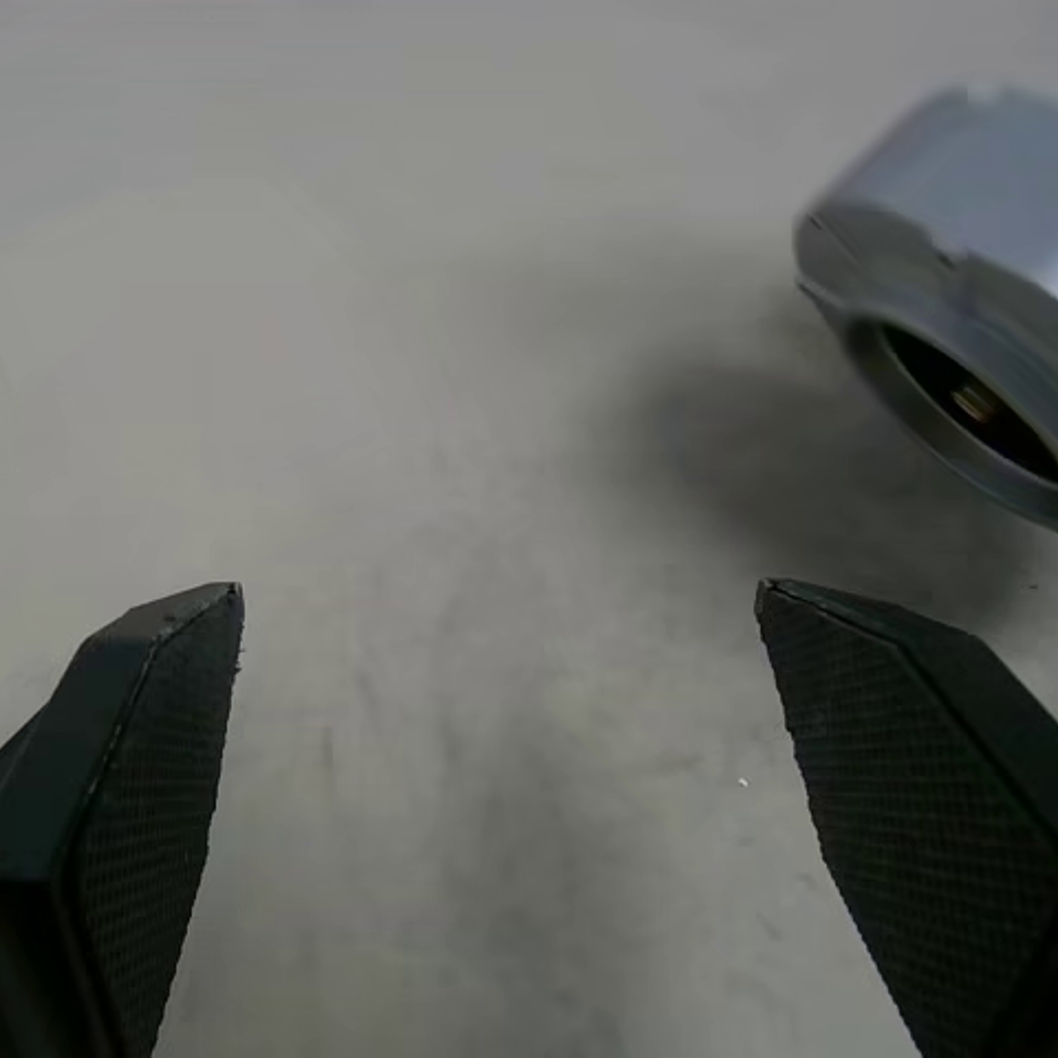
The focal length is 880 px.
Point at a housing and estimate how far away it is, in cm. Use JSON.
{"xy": [966, 274], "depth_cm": 11.8}
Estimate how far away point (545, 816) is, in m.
0.154
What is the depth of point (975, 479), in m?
0.155
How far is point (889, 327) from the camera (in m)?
0.150
